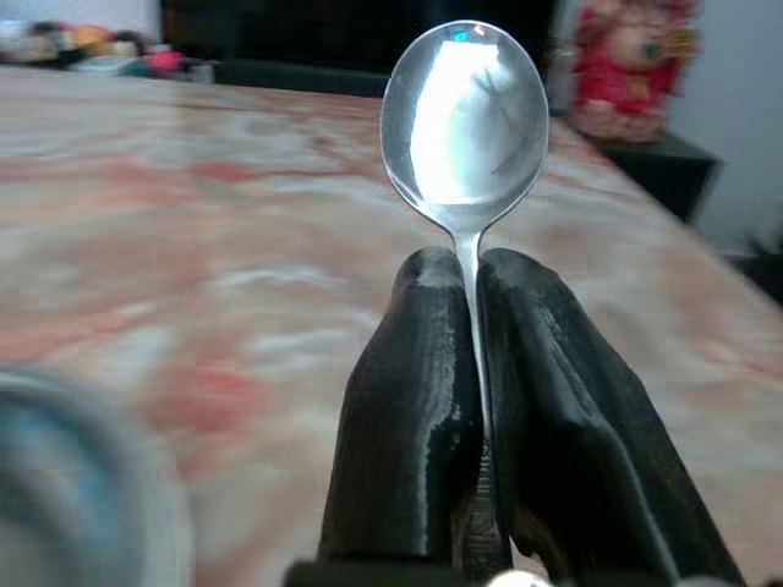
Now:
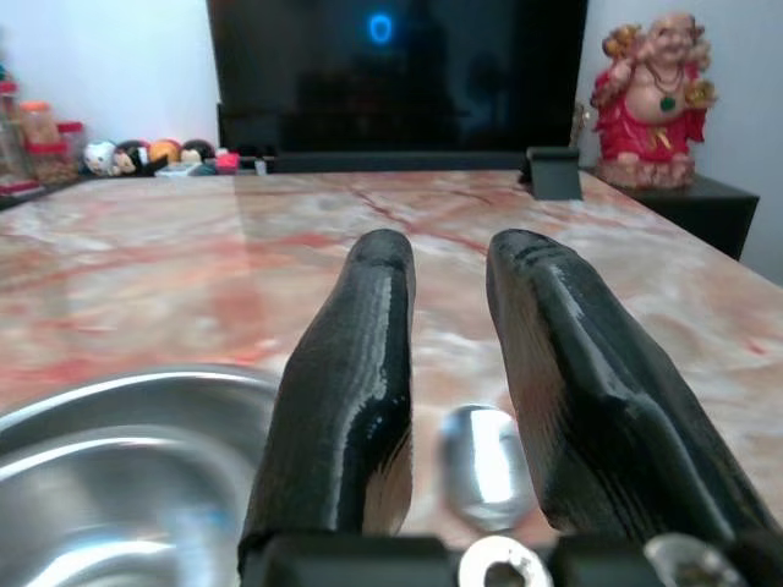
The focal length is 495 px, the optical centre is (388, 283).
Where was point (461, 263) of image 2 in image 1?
[397, 217]
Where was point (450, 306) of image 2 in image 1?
[374, 273]
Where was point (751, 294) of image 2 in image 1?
[711, 284]
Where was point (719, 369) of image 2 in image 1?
[668, 381]
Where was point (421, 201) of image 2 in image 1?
[368, 134]
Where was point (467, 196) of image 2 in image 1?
hidden
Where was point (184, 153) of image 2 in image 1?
[118, 44]
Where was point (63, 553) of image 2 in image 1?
out of view
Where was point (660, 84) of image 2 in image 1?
[648, 27]
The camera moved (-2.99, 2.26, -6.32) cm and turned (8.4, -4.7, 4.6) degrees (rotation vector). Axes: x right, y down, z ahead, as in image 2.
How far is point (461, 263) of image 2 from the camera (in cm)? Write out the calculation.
Same point in image 1: (397, 217)
Lens distortion: small
With the camera's turn undone = (397, 217) rotated by (-8.4, 4.7, -4.6) degrees = (435, 288)
Shift in x = 435 - 461 = -26 px
Pixels from centre = 435 - 388 = 47 px
Depth = (focal length * move right - pixels from centre * move ahead) / shift = (495 * (-2.99) - 47 * (-6.32)) / (-26) = (-1480.05 - (-297.04)) / (-26) = -1183.01 / (-26) = 45.5 cm
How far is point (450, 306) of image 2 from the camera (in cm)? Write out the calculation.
Same point in image 1: (374, 273)
Lens distortion: small
With the camera's turn undone = (374, 273) rotated by (-8.4, 4.7, -4.6) degrees = (417, 345)
Shift in y = 345 - 306 = 39 px
Pixels from centre = 345 - 283 = 62 px
Depth = (focal length * move down - pixels from centre * move ahead) / shift = (495 * 2.26 - 62 * (-6.32)) / 39 = (1118.7 - (-391.84)) / 39 = 1510.54 / 39 = 38.7 cm
